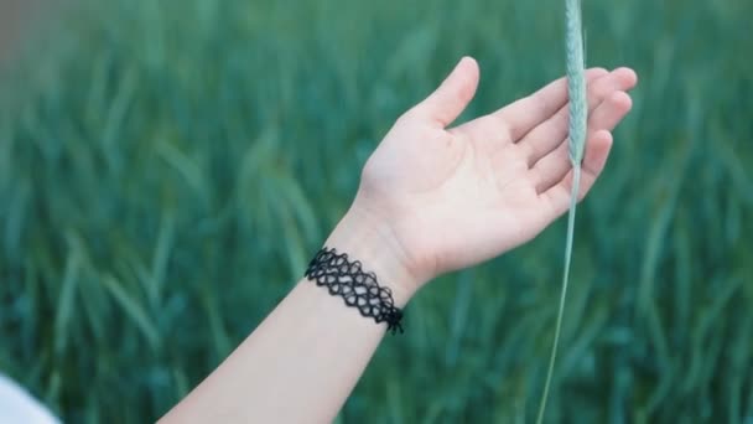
A grasp on the black lace bracelet requires a jaw opening of about 2.0 cm.
At its longest, the black lace bracelet measures roughly 5.9 cm.
